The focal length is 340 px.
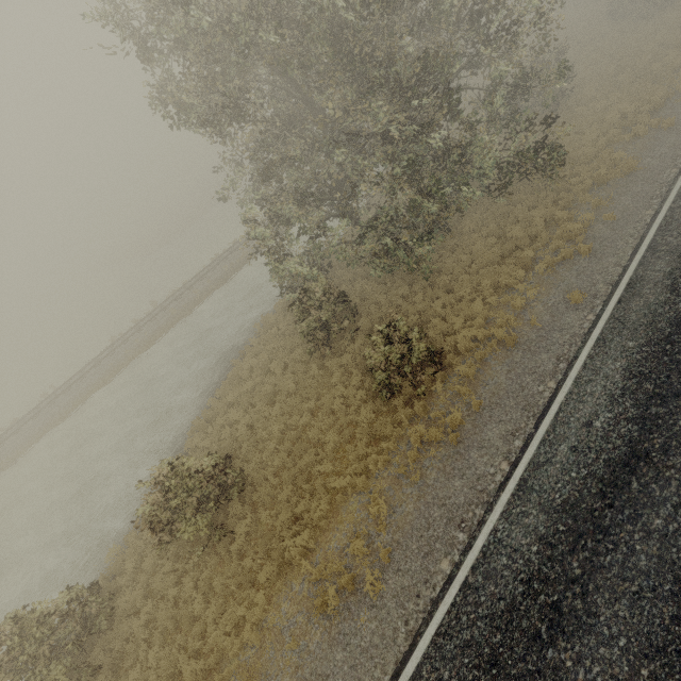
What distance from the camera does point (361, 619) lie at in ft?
27.2

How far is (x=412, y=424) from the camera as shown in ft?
37.9

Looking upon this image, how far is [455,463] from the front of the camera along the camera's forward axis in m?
9.91

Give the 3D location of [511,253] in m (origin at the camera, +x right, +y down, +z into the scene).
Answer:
(7.68, -3.90, 15.31)

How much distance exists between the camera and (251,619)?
948cm

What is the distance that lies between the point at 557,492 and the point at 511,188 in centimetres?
1604

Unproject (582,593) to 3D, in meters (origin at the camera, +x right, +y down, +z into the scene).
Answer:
(4.80, 5.01, 6.75)

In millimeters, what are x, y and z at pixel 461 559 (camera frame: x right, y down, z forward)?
(2904, 5258, 8188)

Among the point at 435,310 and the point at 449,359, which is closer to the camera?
the point at 449,359

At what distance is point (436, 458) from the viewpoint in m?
10.3

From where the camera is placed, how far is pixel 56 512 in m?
18.3

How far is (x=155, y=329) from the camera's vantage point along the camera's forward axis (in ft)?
95.0

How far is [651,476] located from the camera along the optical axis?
7488mm

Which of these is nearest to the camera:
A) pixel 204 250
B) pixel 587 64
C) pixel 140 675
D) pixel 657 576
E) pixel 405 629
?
pixel 657 576

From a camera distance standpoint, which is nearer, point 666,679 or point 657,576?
point 666,679

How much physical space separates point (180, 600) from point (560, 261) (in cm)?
1824

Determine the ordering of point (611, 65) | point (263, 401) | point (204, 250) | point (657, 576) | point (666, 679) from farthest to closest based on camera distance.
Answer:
point (204, 250)
point (611, 65)
point (263, 401)
point (657, 576)
point (666, 679)

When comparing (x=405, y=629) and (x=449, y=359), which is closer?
(x=405, y=629)

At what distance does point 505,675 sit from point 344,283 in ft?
53.1

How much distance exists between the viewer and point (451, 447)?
10297mm

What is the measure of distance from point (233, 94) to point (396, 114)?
18.0ft
